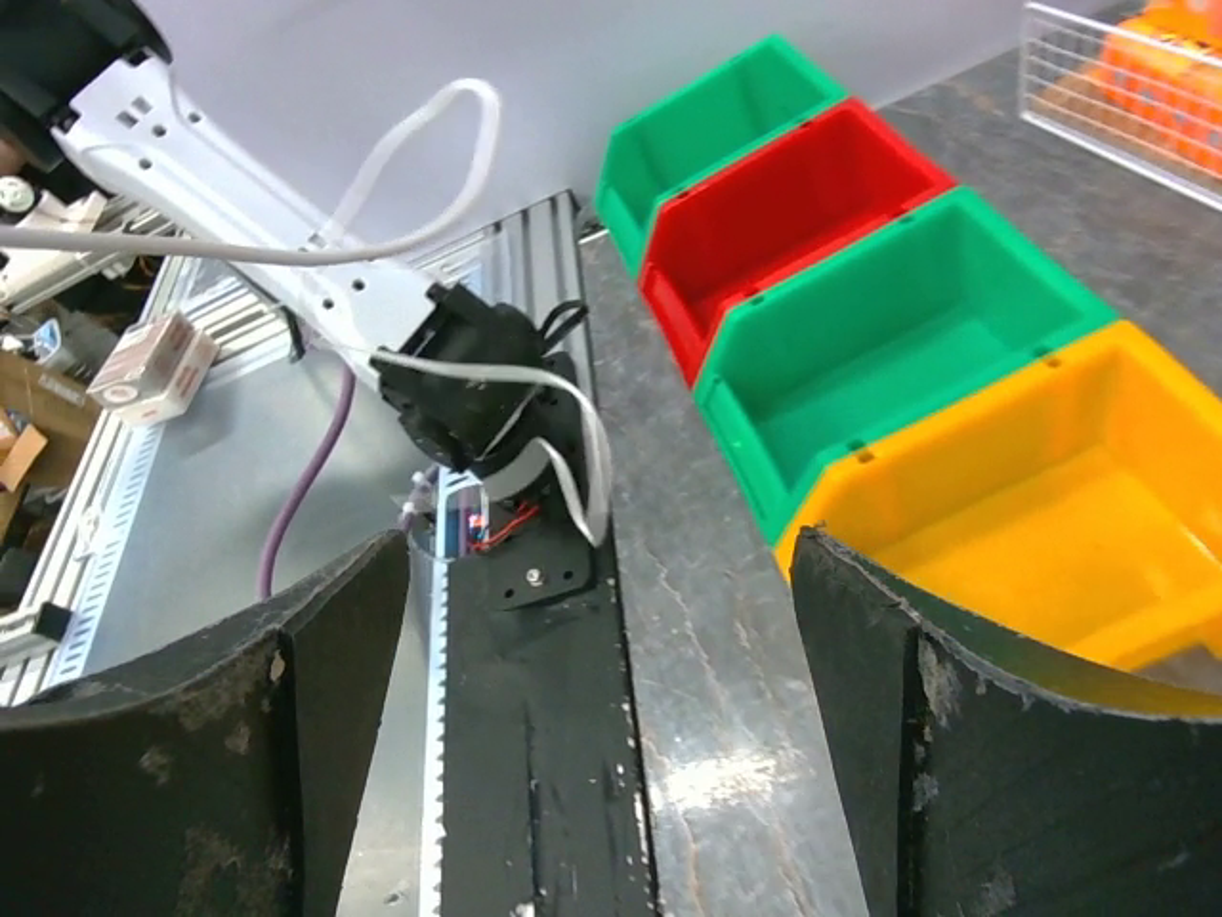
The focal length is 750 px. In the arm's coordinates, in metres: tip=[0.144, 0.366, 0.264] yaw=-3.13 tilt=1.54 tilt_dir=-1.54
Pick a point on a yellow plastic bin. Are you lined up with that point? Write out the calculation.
Yellow plastic bin: at (1054, 501)
Going straight down, the gripper lands at: (816, 812)
Error right in the picture ~ 0.138 m
Error up in the picture ~ 0.123 m
Picture right, in the arm's axes = (cos(yaw), sin(yaw)) = (cos(-3.13), sin(-3.13)) = (-1.000, -0.012)
Picture up, in the arm's axes = (-sin(yaw), cos(yaw)) = (0.012, -1.000)
Move = error right * picture right + error up * picture up = 0.138 * (-1.000, -0.012) + 0.123 * (0.012, -1.000) = (-0.137, -0.125) m
Target = tip + move = (0.144, 0.366) + (-0.137, -0.125) = (0.007, 0.241) m
Length of the move = sqrt((-0.137)**2 + (-0.125)**2) = 0.185 m
Lined up (within 0.02 m)? 0.185 >= 0.02, so no
